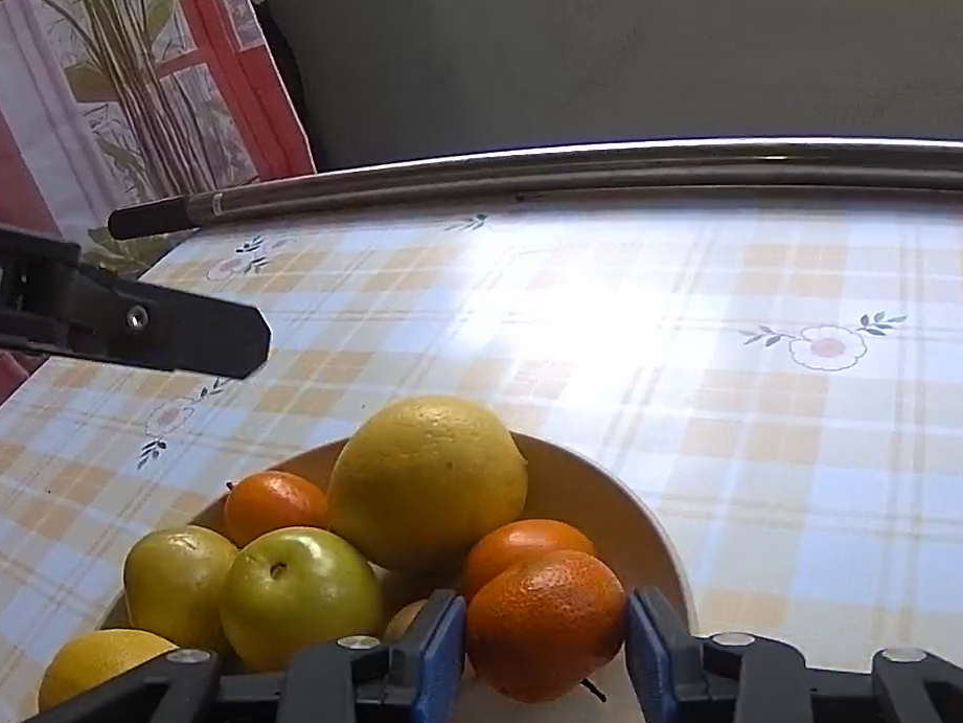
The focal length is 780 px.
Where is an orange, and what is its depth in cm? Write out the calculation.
Location: (547, 623)
Edge pixels: (478, 674), (612, 573)
Size in pixels = sqrt((612 - 478)**2 + (674 - 573)**2) = 168 px
True size ~ 2.9 cm
Depth = focal length * true size / size in pixels = 780 * 2.9 / 168 = 13.5 cm
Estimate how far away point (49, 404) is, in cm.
39.0
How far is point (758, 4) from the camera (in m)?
1.16
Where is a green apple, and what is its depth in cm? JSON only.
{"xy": [176, 571], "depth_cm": 19.2}
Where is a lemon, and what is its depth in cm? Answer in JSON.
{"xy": [431, 472], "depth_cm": 20.0}
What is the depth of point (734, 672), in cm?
9.6
